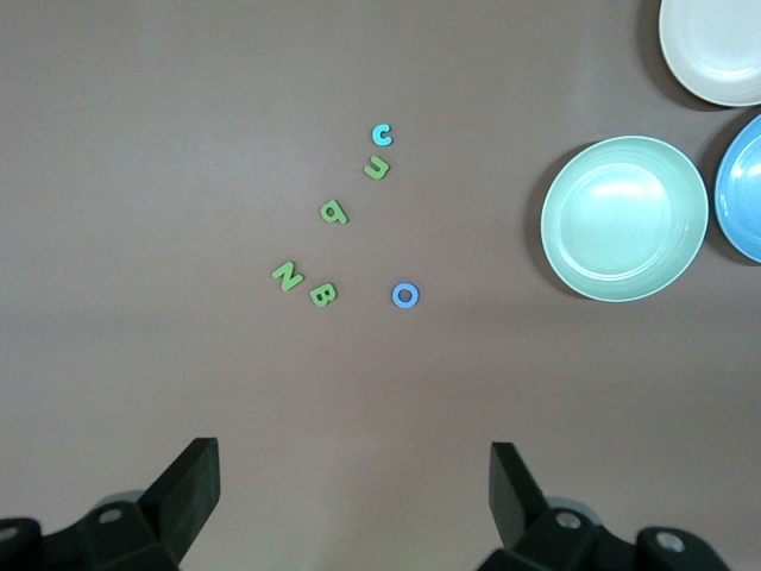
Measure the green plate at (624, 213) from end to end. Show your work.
Actual size ≈ 19.9 cm
Edge pixels: (547, 257), (702, 179)
Apparent size = √((702 − 547)² + (257 − 179)²) = 174 px
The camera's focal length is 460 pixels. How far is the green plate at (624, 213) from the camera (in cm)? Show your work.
Distance = focal length × actual size ÷ apparent size = 460 × 19.9 ÷ 174 = 52.6 cm
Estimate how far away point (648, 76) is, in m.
0.544
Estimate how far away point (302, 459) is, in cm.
65.9
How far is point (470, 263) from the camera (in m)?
0.595
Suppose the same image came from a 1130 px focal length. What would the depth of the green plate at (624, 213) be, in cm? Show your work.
Distance = focal length × actual size ÷ apparent size = 1130 × 19.9 ÷ 174 = 129.2 cm
